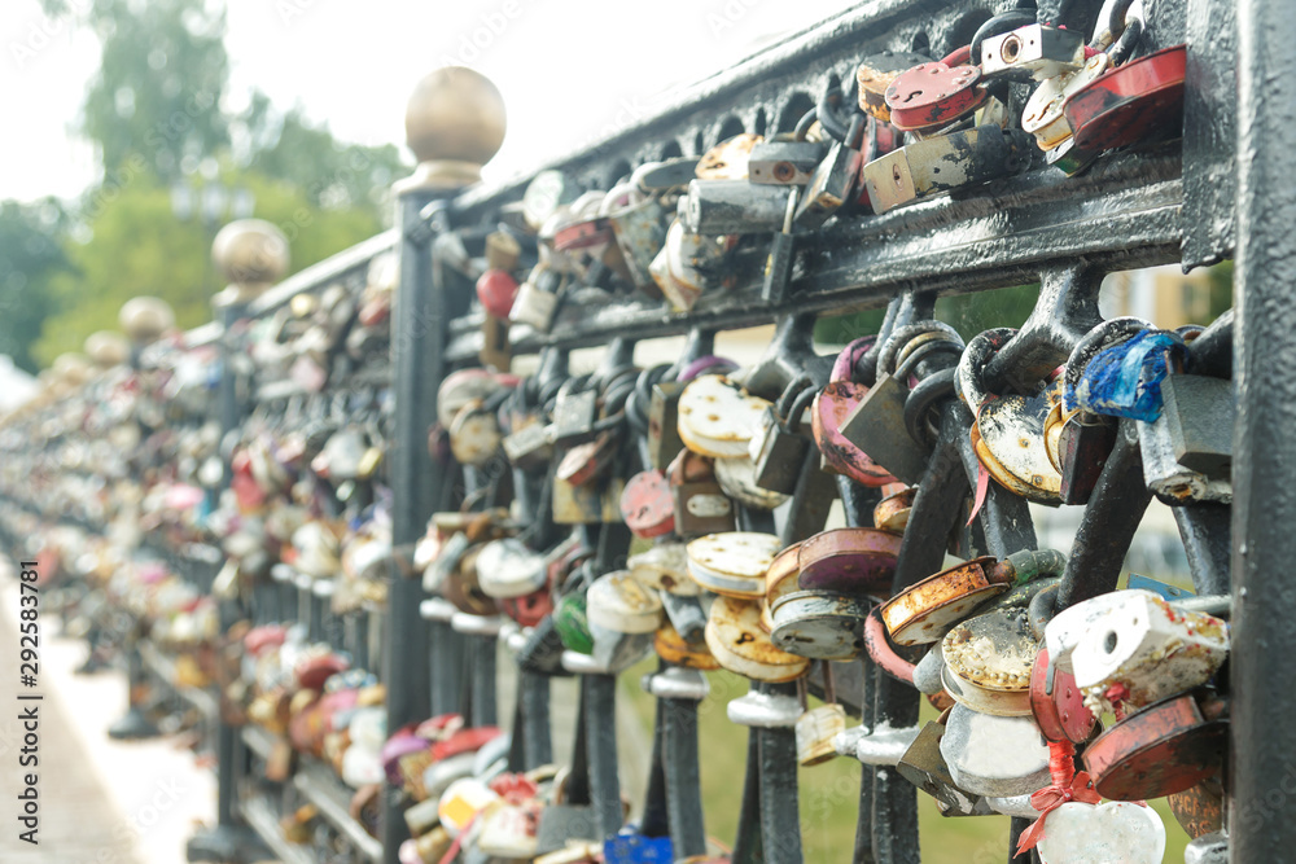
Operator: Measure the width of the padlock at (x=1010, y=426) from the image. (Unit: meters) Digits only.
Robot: 0.055
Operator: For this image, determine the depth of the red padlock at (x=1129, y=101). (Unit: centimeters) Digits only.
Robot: 87.9
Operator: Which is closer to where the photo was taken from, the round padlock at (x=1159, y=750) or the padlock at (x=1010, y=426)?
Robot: round padlock
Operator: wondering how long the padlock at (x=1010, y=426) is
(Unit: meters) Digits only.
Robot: 0.099
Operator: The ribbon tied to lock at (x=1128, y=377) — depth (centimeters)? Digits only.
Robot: 85.8
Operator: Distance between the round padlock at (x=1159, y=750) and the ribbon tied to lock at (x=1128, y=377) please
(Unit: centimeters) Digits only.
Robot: 18.1
